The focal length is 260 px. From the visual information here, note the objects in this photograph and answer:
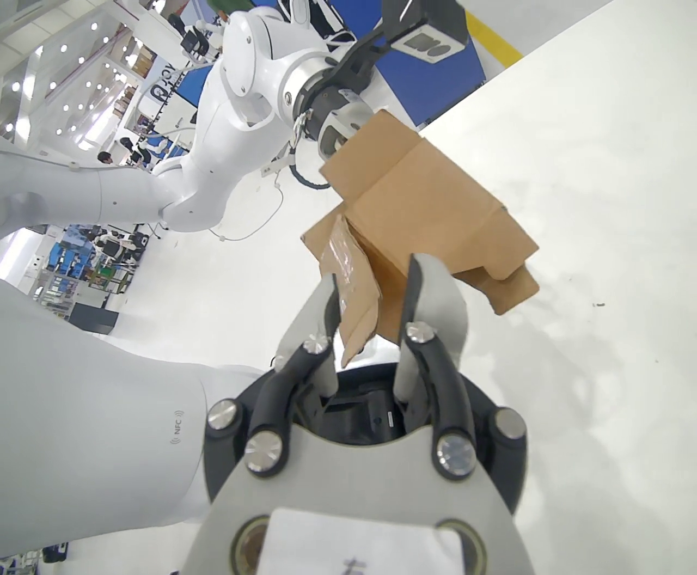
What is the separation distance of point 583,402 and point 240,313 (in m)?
2.03

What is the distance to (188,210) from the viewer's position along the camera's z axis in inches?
17.21

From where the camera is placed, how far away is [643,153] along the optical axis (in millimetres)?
321

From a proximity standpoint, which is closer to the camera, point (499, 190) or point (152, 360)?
point (152, 360)

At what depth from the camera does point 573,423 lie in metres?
0.28

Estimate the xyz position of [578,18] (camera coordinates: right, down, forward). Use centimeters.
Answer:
(116.6, -133.7, 125.3)

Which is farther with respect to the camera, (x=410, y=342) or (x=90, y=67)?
(x=90, y=67)

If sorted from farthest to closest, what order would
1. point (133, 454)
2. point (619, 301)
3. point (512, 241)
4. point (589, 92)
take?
point (589, 92)
point (619, 301)
point (133, 454)
point (512, 241)

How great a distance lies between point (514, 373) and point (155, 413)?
17.44 inches

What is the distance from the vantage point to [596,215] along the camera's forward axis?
33.3 cm

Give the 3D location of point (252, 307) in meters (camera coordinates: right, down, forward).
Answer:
(-0.753, 0.265, 1.882)

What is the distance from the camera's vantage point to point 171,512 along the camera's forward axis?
29.0 cm

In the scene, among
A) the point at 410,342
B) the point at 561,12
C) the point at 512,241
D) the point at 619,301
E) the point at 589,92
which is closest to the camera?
the point at 410,342

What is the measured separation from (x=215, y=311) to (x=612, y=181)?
2462mm

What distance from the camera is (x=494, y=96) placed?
19.70 inches

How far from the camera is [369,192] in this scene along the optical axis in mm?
189

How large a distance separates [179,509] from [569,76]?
87.0 centimetres

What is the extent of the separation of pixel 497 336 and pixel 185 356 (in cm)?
256.8

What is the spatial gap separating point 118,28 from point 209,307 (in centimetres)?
566.6

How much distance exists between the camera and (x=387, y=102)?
1.91 m

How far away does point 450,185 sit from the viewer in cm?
18.0

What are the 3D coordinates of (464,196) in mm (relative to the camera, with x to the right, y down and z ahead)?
(73, -51, 178)

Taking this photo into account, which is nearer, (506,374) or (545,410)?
(545,410)
